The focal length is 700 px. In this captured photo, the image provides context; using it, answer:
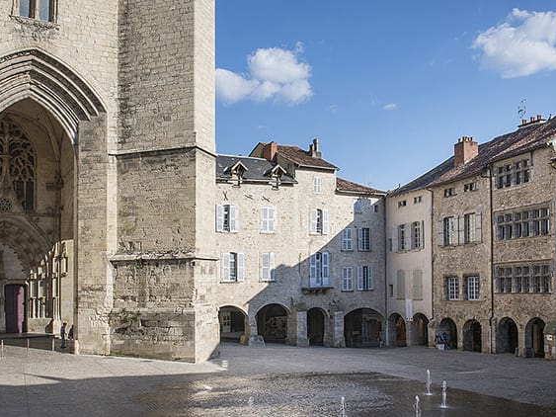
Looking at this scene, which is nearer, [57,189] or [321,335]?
[57,189]

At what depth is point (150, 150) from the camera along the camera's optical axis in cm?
1996

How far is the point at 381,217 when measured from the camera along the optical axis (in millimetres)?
34237

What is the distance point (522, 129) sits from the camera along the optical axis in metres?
28.9

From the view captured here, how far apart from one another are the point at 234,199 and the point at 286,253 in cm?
353

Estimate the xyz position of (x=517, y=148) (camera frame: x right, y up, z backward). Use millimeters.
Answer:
(8402, 2093, -24853)

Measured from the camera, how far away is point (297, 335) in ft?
102

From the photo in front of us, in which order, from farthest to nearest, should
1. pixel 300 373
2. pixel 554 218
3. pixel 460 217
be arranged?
pixel 460 217
pixel 554 218
pixel 300 373

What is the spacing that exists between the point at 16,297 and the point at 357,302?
50.4ft

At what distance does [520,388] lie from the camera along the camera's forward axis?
52.1 feet

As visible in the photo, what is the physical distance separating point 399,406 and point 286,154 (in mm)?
21033

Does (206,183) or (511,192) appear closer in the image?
(206,183)

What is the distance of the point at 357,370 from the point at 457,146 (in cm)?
1434

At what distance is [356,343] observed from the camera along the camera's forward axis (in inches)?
1417

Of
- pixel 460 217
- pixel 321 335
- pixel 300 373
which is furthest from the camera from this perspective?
pixel 321 335

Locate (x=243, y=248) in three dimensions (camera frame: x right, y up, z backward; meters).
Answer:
(-1.51, -1.74, -30.52)

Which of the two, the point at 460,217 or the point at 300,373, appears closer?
the point at 300,373

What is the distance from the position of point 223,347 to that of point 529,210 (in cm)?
1219

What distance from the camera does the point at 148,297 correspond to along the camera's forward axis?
19.6 meters

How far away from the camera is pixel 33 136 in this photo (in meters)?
26.6

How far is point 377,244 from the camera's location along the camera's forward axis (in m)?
33.9

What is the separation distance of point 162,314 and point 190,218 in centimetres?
274

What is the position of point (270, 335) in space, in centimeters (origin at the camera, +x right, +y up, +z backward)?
(-42, -674, -3731)
